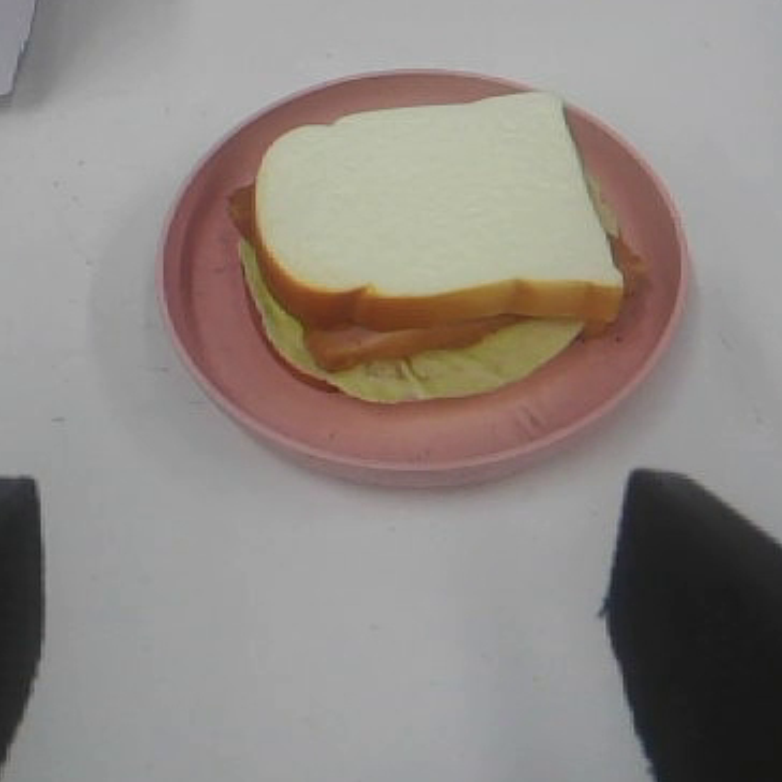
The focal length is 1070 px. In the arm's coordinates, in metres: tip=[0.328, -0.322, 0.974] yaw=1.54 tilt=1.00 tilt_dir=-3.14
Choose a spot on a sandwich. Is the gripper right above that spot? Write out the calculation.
Sandwich: pixel (432, 239)
Spot straight below the gripper: below the image
Error right in the image ≈ 0.035 m
Error up in the image ≈ 0.200 m
Image right, in the arm's axes = (cos(yaw), sin(yaw)) = (cos(1.54), sin(1.54)) = (0.031, 1.000)
Image up, in the arm's axes = (-sin(yaw), cos(yaw)) = (-1.000, 0.031)
Move = error right × image right + error up × image up = 0.035 × (0.031, 1.000) + 0.200 × (-1.000, 0.031) = (-0.199, 0.041) m
Goal = tip + move = (0.328, -0.322) + (-0.199, 0.041) = (0.129, -0.281) m
Distance to move = √((-0.199)² + 0.041²) = 0.203 m
Lined up (within 0.02 m)? 0.203 ≥ 0.02, so no
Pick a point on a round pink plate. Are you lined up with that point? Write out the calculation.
Round pink plate: pixel (203, 303)
Spot straight below the gripper: below the image
Error right in the image ≈ -0.056 m
Error up in the image ≈ 0.203 m
Image right, in the arm's axes = (cos(yaw), sin(yaw)) = (cos(1.54), sin(1.54)) = (0.031, 1.000)
Image up, in the arm's axes = (-sin(yaw), cos(yaw)) = (-1.000, 0.031)
Move = error right × image right + error up × image up = -0.056 × (0.031, 1.000) + 0.203 × (-1.000, 0.031) = (-0.205, -0.050) m
Goal = tip + move = (0.328, -0.322) + (-0.205, -0.050) = (0.123, -0.372) m
Distance to move = √((-0.205)² + (-0.050)²) = 0.211 m
Lined up (within 0.02 m)? 0.211 ≥ 0.02, so no
